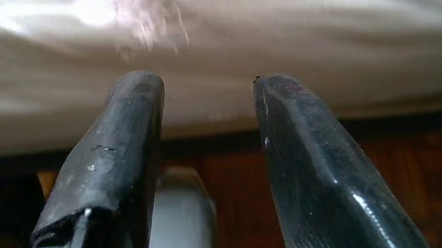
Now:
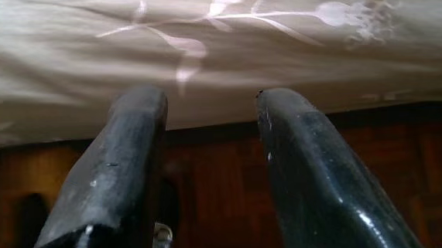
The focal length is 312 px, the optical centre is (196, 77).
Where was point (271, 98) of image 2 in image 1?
on the gripper
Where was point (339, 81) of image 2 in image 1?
hidden
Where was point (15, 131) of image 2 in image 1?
out of view
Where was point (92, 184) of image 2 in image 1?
on the gripper
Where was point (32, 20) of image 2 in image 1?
out of view
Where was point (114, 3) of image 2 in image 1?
out of view
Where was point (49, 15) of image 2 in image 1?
out of view
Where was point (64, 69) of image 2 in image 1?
out of view
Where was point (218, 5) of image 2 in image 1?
out of view
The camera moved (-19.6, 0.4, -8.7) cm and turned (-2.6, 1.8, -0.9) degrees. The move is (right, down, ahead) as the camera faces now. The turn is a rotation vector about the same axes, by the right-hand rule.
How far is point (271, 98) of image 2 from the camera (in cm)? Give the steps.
In image 1: it moves with the camera, so can't triangulate
Estimated depth ~ 9.0 cm
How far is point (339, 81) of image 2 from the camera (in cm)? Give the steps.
In image 1: hidden, so can't triangulate
Estimated depth ~ 31.1 cm
